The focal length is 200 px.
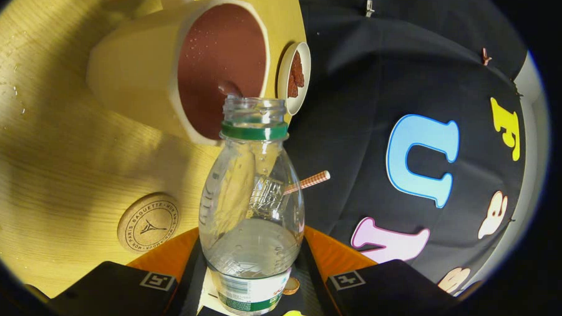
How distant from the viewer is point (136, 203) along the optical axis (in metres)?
0.156

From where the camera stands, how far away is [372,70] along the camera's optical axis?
2.209ft

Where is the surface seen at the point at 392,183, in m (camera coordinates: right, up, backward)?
(0.353, -0.097, -0.572)

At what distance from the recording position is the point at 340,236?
0.564m

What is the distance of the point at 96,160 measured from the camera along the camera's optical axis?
10.9 centimetres

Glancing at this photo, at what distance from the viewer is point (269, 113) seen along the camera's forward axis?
8.9 cm

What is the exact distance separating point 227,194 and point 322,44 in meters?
0.877

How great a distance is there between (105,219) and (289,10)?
1.804 ft

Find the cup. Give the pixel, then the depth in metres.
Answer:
(173, 69), 0.051 metres

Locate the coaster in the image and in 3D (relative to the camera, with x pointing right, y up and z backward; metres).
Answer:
[148,224], at (-0.138, -0.086, -0.175)

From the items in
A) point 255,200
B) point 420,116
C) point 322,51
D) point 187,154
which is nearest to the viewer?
point 255,200

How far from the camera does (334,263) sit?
0.304 ft

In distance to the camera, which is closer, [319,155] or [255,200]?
[255,200]

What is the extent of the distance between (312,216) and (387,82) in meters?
0.606

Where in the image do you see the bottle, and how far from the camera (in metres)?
(251,203), 0.094 metres

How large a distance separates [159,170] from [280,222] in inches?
5.80

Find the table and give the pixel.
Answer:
(35, 159)

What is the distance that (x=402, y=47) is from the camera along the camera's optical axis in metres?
0.651

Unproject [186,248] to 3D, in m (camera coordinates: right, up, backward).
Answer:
(-0.054, -0.064, -0.102)

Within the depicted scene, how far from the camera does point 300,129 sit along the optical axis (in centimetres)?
66.8
